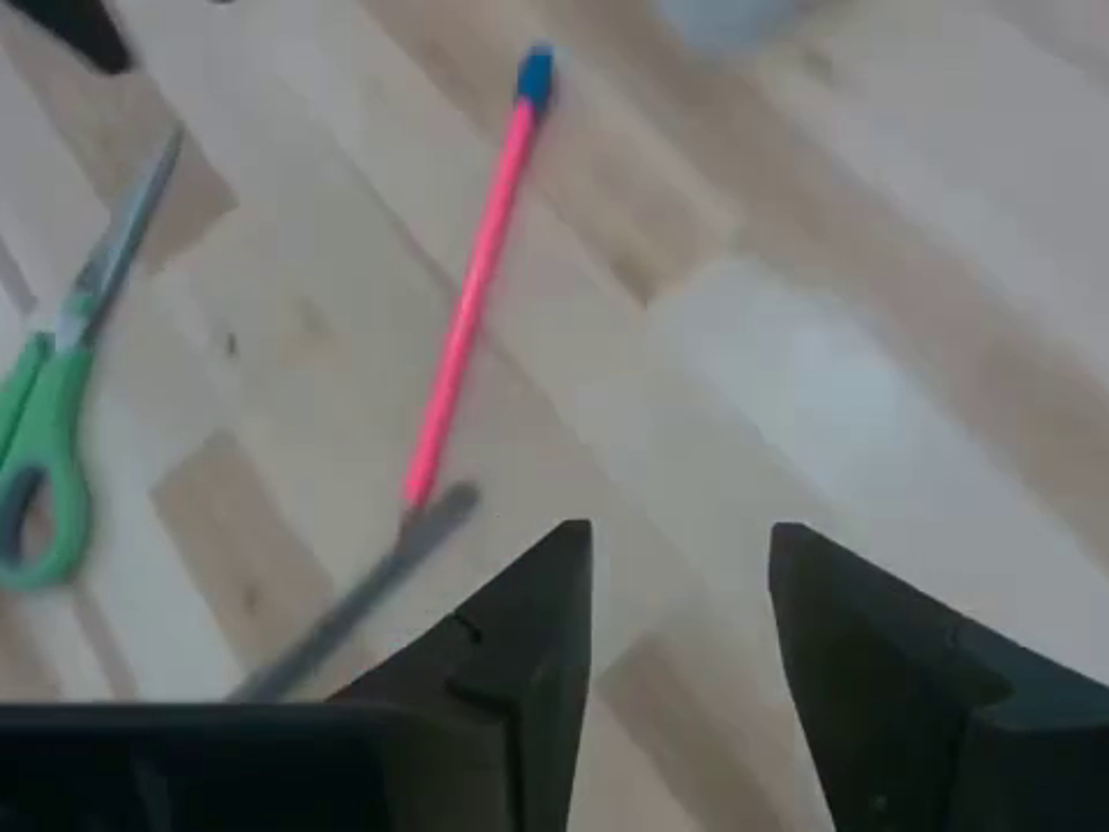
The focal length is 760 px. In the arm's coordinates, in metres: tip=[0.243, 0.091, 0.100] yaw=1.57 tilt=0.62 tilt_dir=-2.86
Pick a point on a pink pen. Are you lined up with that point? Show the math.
Pink pen: pixel (534, 72)
Where the gripper would land, going straight down: (729, 576)
Offset right in the image ≈ -0.064 m
Offset up in the image ≈ 0.179 m
Image right, in the arm's axes = (cos(yaw), sin(yaw)) = (cos(1.57), sin(1.57)) = (0.001, 1.000)
Image up, in the arm's axes = (-sin(yaw), cos(yaw)) = (-1.000, 0.001)
Move = offset right × image right + offset up × image up = -0.064 × (0.001, 1.000) + 0.179 × (-1.000, 0.001) = (-0.179, -0.064) m
Goal = tip + move = (0.243, 0.091) + (-0.179, -0.064) = (0.064, 0.027) m
Length of the move = √((-0.179)² + (-0.064)²) = 0.190 m
Lined up (within 0.02 m)? 0.190 ≥ 0.02, so no
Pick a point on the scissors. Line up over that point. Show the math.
Scissors: pixel (1, 454)
Where the gripper would land, going straight down: (729, 576)
Offset right in the image ≈ -0.264 m
Offset up in the image ≈ 0.044 m
Image right, in the arm's axes = (cos(yaw), sin(yaw)) = (cos(1.57), sin(1.57)) = (0.001, 1.000)
Image up, in the arm's axes = (-sin(yaw), cos(yaw)) = (-1.000, 0.001)
Move = offset right × image right + offset up × image up = -0.264 × (0.001, 1.000) + 0.044 × (-1.000, 0.001) = (-0.044, -0.264) m
Goal = tip + move = (0.243, 0.091) + (-0.044, -0.264) = (0.199, -0.173) m
Length of the move = √((-0.044)² + (-0.264)²) = 0.268 m
Lined up before moving (within 0.02 m)? 0.268 ≥ 0.02, so no
